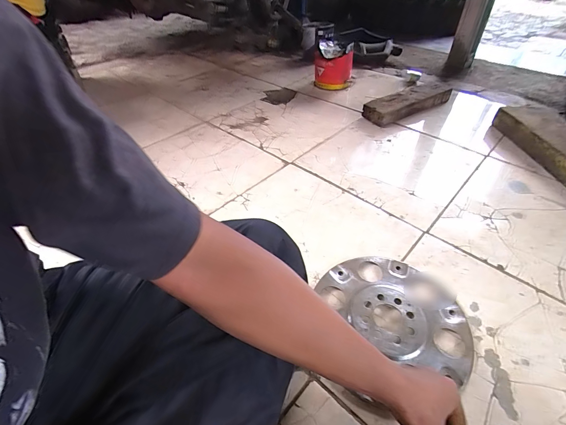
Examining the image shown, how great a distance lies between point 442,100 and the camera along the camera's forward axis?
106.9cm

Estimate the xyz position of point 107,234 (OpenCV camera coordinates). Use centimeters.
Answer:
(-12.1, 1.5, 20.7)

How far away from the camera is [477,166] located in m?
0.836

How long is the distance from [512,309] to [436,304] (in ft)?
0.437

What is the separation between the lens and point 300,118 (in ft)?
3.589

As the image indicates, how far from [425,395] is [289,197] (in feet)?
1.756

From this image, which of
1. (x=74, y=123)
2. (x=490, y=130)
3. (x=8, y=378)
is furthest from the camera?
(x=490, y=130)

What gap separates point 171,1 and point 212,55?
745mm

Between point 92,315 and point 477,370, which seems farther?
point 477,370

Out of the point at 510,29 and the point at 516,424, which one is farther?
the point at 510,29

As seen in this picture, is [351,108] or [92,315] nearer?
[92,315]

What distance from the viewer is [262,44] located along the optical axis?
1652mm

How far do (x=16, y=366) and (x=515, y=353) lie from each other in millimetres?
634

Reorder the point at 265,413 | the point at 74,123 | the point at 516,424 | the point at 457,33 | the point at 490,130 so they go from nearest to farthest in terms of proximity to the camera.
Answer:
1. the point at 74,123
2. the point at 265,413
3. the point at 516,424
4. the point at 490,130
5. the point at 457,33

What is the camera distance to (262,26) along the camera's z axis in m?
1.126

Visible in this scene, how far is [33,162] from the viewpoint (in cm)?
17.3

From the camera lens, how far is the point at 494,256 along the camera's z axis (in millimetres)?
608

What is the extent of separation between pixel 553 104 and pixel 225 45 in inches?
59.89

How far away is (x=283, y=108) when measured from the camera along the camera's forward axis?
1.157 meters

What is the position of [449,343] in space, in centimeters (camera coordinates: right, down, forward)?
(27.0, 21.4, 49.1)

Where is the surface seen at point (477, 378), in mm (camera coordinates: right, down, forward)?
(296, 251, 458)

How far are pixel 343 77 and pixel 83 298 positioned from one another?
1.159 metres

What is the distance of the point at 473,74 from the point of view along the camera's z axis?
1.295 meters
